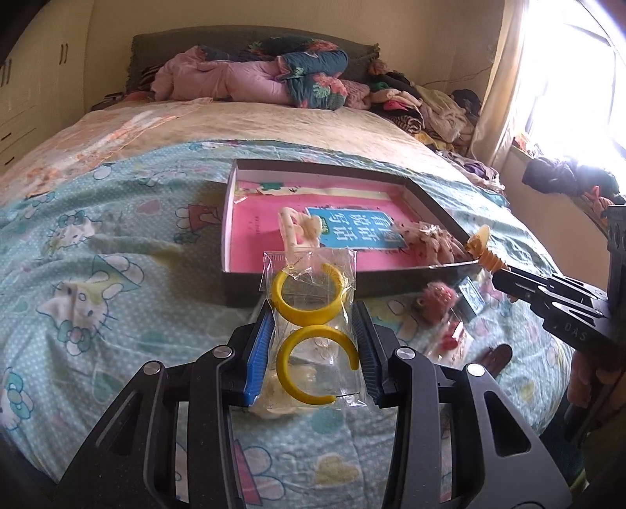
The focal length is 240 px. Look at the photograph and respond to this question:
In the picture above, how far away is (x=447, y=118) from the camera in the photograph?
1.40m

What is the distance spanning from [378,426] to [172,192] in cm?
34.6

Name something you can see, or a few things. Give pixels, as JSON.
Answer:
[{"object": "clear plastic bag", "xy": [308, 333]}, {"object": "bedspread", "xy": [98, 274]}]

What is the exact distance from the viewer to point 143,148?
405 mm

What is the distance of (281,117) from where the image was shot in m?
0.78

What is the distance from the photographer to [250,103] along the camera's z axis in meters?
1.00

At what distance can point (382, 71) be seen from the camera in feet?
5.04

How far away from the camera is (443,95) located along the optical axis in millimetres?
1504

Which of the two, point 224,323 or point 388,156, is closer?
point 224,323

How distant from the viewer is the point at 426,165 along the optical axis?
2.248ft

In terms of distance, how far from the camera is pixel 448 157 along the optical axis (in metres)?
1.45

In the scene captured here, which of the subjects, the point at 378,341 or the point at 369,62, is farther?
the point at 369,62

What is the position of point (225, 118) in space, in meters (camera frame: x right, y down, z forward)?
(-0.284, -0.426, 0.666)

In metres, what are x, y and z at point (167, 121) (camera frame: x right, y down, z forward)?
(-0.461, -0.407, 0.587)

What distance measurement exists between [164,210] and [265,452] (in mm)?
274

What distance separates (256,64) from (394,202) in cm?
112.5

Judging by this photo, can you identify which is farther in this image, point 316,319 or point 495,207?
point 495,207

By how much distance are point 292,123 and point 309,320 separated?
754 millimetres
